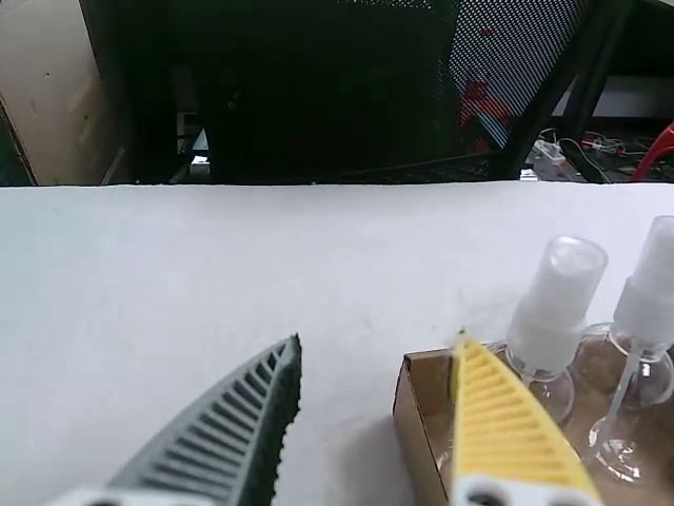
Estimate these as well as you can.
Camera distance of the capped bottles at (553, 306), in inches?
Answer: 6.1
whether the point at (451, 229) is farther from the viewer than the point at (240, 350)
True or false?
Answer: true
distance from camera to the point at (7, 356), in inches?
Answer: 11.1
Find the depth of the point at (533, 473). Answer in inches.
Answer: 3.0
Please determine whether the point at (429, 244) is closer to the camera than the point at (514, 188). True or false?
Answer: true
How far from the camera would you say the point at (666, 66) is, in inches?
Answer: 80.9
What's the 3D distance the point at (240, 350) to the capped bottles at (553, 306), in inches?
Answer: 7.7
